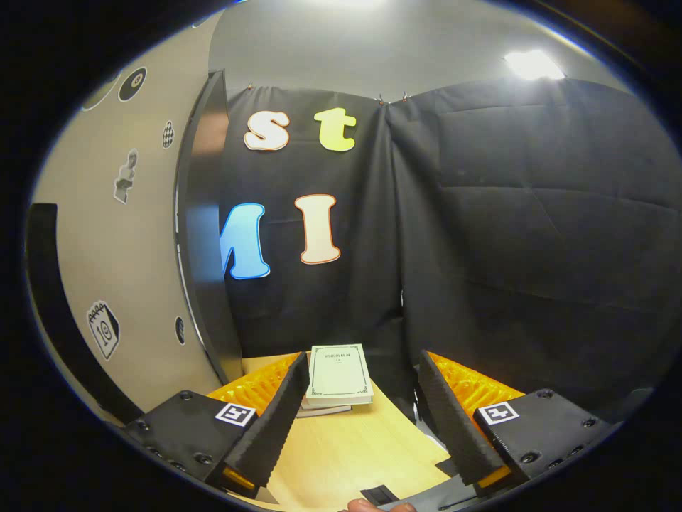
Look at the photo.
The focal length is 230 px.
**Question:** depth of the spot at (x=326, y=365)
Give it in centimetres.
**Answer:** 55.5 cm

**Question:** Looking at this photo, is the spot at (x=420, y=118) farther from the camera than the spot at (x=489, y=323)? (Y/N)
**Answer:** Y

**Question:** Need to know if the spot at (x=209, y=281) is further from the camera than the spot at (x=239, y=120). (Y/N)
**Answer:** N

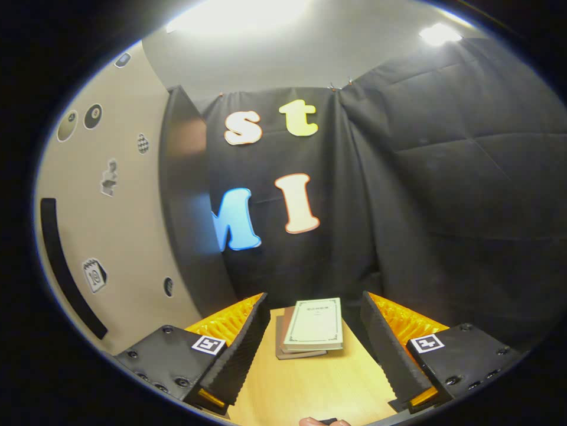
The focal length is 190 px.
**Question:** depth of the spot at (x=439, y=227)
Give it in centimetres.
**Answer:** 49.0 cm

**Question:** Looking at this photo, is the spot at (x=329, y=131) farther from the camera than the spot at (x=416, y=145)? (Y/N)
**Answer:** Y

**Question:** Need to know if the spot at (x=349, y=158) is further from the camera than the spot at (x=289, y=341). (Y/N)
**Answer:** Y

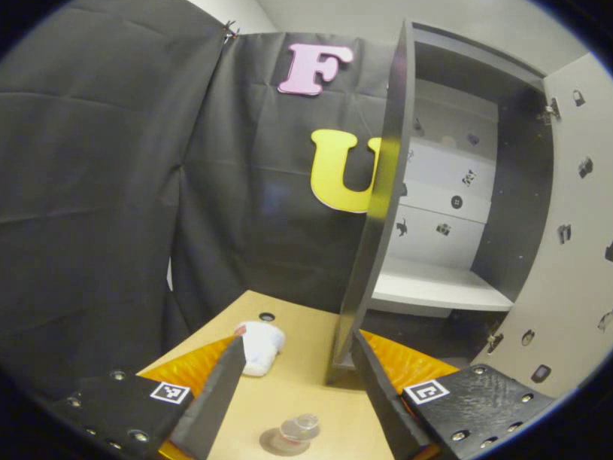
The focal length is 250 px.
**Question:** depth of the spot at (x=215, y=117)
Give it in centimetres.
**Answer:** 87.1 cm

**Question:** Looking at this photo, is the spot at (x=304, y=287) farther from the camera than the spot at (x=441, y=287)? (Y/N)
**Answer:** Y

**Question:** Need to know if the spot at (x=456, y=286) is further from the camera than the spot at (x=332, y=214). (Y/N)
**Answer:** N

